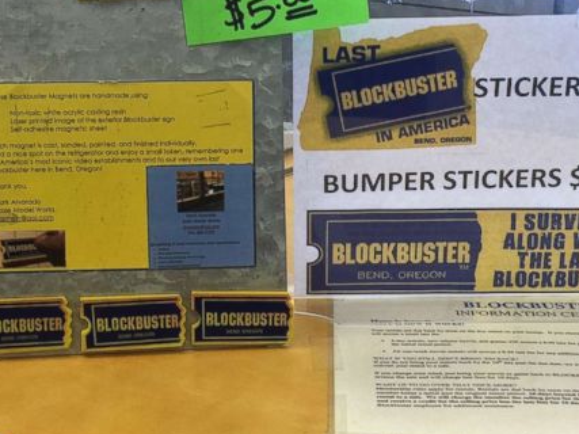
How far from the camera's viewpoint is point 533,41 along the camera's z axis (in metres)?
0.79

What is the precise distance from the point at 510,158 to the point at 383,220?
108 millimetres

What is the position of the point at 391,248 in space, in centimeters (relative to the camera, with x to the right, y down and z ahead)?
(8, 2, 83)

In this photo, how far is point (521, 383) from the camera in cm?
74

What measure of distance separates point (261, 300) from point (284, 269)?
0.03 m

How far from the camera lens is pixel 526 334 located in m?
0.80

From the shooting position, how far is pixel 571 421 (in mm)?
694

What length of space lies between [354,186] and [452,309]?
0.40 feet

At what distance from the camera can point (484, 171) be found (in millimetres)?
815

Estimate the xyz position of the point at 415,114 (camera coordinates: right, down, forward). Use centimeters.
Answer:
(10, -8, 80)

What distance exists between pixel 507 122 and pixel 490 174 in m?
0.04

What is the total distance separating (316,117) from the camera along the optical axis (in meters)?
0.80

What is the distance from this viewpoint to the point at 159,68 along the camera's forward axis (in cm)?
76

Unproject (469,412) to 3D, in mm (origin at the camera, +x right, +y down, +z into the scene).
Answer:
(119, 129, 704)

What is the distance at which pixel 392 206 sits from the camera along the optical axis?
32.2 inches

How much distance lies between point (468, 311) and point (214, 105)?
0.26 meters

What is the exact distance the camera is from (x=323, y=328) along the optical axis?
0.82m

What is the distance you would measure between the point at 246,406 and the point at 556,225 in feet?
0.94
